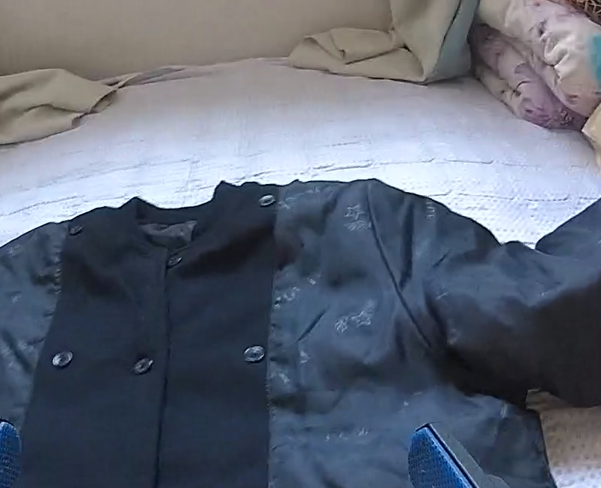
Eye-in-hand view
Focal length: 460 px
the depth at the point at (315, 399)? 27 cm
The point at (545, 102) closer than 100 cm to the lens? Write 1 for yes and 0 for no. 1
What's the camera depth reading for the point at (159, 270)? 39 cm
From the camera's point of view, is the point at (363, 320) more than 20 cm away? Write 1 for yes and 0 for no. 1
Say how much deeper the point at (352, 102) sits than the point at (388, 362). 41 cm
Compute the depth of the point at (326, 478) in camera coordinates. 22 cm
What's the length of the vector from the point at (545, 102) to the point at (352, 102)? 29 cm
